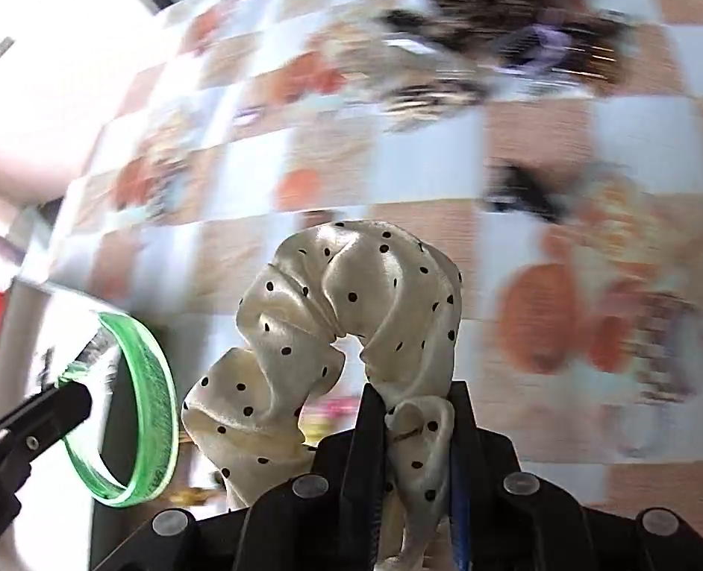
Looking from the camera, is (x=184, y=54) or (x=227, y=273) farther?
(x=184, y=54)

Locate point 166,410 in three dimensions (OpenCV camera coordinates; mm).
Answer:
(-65, 43, 146)

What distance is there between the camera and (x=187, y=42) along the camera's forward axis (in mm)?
420

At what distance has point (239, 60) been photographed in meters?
0.37

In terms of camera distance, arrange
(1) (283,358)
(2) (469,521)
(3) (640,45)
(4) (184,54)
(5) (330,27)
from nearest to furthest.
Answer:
(2) (469,521) < (1) (283,358) < (3) (640,45) < (5) (330,27) < (4) (184,54)

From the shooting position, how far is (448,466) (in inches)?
3.66

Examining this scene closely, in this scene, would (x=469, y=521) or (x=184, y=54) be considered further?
(x=184, y=54)

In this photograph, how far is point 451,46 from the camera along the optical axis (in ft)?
0.82

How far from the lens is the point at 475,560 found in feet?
0.21

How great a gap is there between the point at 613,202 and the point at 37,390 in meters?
0.46

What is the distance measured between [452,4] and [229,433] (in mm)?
271

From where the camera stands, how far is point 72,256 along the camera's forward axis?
378mm

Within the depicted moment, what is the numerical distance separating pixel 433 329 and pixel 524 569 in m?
0.06

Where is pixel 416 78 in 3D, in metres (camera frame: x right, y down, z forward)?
(0.039, -0.133, 0.273)

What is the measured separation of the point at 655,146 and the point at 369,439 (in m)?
0.22

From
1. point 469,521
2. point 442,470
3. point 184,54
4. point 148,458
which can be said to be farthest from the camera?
point 184,54

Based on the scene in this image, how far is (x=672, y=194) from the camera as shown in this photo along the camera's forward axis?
0.19m

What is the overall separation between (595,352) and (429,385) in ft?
0.40

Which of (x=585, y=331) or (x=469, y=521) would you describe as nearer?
(x=469, y=521)

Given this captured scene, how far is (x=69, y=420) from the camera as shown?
0.550 feet

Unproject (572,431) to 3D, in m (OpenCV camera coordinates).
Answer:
(0.096, 0.066, 0.180)

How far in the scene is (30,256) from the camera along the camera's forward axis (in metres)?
1.37

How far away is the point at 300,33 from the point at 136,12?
0.35 meters
